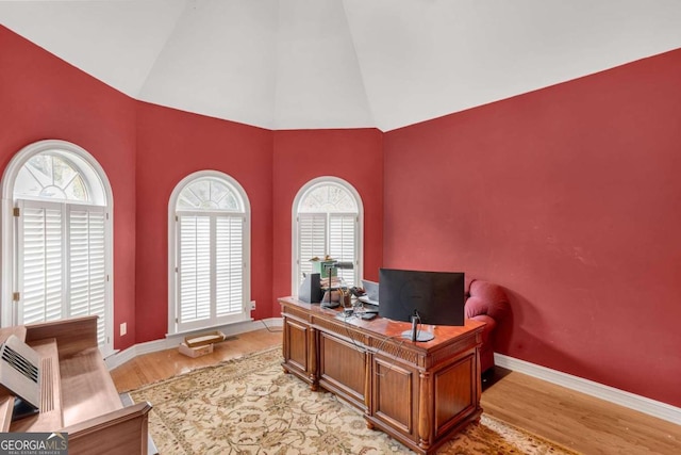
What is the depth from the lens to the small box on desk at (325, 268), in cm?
319.9
